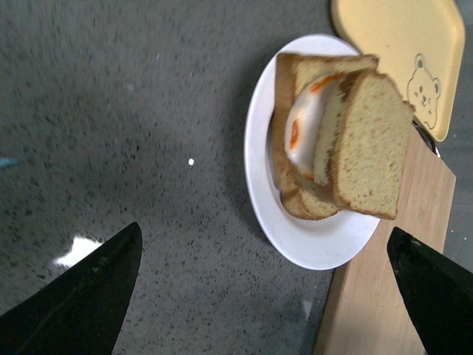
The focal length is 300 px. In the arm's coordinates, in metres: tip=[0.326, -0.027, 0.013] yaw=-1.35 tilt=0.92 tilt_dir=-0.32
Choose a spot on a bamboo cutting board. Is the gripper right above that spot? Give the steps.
Bamboo cutting board: at (365, 321)
Spot straight below the gripper: (148, 239)
Gap right in the picture: about 0.256 m
Gap up in the picture: about -0.080 m
Picture right, in the arm's axes = (cos(yaw), sin(yaw)) = (cos(-1.35), sin(-1.35)) = (0.219, -0.976)
Picture up, in the arm's axes = (-sin(yaw), cos(yaw)) = (0.976, 0.219)
Move = gap right * picture right + gap up * picture up = 0.256 * (0.219, -0.976) + (-0.080) * (0.976, 0.219) = (-0.022, -0.267) m
Target = tip + move = (0.326, -0.027) + (-0.022, -0.267) = (0.304, -0.294) m
Distance to move = sqrt((-0.022)^2 + (-0.267)^2) = 0.268 m
Lined up (within 0.02 m)? 0.268 >= 0.02, so no
